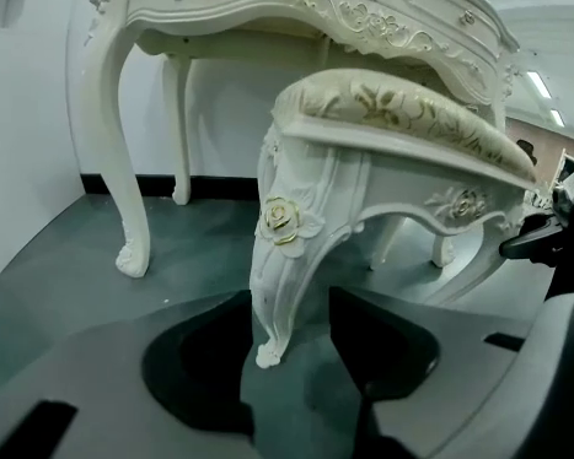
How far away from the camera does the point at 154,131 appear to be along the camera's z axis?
57.3cm

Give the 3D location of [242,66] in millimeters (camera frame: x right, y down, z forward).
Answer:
(-152, -548, 477)

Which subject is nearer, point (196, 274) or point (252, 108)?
point (196, 274)

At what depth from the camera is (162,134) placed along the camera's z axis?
58.5cm

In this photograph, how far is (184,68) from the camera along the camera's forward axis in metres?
0.394

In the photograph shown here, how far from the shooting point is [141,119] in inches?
20.95

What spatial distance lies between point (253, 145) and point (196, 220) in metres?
0.362

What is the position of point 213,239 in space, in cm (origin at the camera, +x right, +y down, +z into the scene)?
(-24.0, 3.7, 58.4)

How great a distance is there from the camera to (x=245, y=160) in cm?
70.2

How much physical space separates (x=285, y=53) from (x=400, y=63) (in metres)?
0.395

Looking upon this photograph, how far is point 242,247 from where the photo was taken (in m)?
0.578

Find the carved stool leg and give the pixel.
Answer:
[277, 259]

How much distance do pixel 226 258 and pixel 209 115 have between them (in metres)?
0.514

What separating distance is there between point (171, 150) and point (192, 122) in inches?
5.52

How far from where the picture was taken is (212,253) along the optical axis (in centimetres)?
53.8

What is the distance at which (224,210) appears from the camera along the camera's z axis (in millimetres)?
720

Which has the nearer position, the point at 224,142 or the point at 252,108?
the point at 252,108
